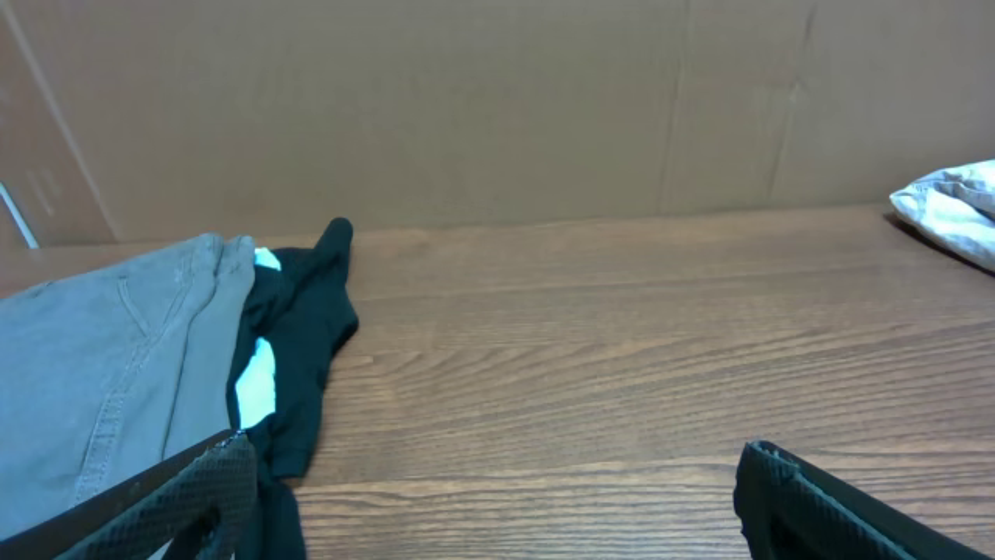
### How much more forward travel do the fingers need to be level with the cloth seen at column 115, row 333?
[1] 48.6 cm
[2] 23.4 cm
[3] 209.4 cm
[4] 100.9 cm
[2]

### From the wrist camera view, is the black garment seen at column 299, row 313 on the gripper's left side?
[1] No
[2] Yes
[2]

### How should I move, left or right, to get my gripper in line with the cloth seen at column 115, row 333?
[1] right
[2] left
[2]

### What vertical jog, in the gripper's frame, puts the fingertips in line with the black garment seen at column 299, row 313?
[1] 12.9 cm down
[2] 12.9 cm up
[1]

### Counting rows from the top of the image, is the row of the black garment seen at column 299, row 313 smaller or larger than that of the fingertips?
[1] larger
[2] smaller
[2]

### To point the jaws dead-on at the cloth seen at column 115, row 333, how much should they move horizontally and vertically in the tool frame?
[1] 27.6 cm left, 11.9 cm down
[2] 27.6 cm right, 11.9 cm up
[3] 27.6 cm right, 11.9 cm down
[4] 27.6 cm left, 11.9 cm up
[1]

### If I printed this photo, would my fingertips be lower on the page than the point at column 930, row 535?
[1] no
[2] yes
[1]

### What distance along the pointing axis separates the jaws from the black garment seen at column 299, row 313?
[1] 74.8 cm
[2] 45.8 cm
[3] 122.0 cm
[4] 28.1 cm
[4]

